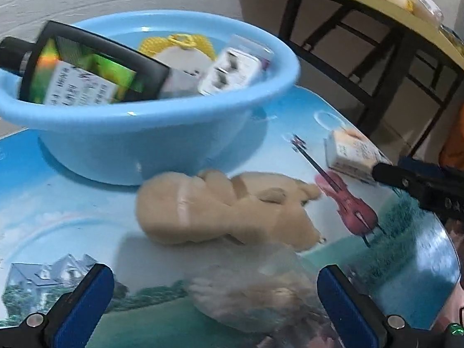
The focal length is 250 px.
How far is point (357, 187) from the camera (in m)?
0.23
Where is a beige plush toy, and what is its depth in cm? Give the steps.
Location: (257, 207)
Edge pixels: (136, 204), (306, 212)
Size in the image = √((306 − 136)² + (212 − 204)²) = 170 px
Actual size ≈ 10.1 cm
Depth = focal length × actual size / size in the image = 250 × 10.1 / 170 = 14.9 cm
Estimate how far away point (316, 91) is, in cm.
109.3
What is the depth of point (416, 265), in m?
0.17
